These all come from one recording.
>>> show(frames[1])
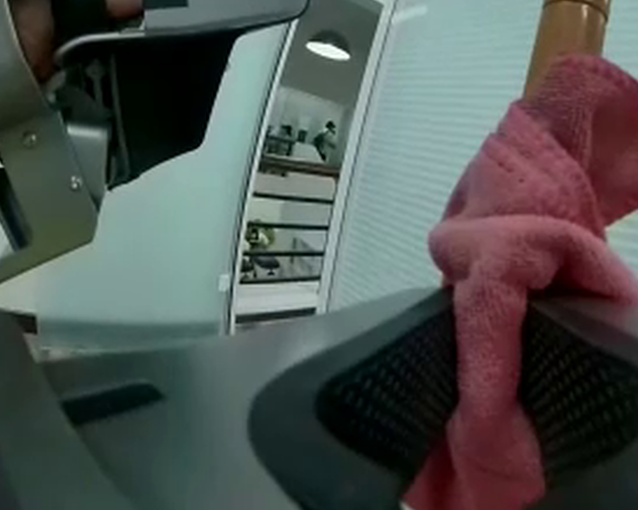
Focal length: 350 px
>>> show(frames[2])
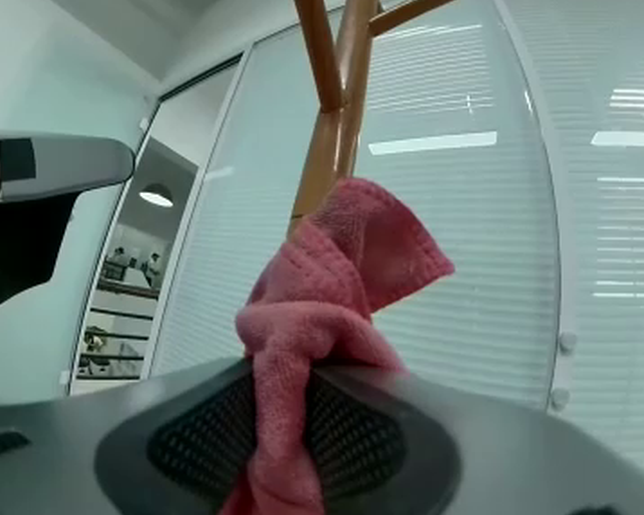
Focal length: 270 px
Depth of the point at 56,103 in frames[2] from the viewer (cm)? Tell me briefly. Somewhere near 85.5 centimetres.
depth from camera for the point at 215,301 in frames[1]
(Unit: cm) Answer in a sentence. It's roughly 176.0 centimetres from the lens.
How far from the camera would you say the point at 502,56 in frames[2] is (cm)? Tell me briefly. About 51.6 centimetres from the camera.
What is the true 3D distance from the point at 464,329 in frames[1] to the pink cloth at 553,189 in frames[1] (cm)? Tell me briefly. Straight line: 4.8 centimetres.
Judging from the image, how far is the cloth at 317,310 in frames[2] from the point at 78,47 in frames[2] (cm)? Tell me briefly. Estimated: 189.8 centimetres.
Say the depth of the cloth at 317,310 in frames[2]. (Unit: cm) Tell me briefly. Close to 10.1 centimetres.
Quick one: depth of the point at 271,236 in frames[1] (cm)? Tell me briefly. 253.7 centimetres, roughly.
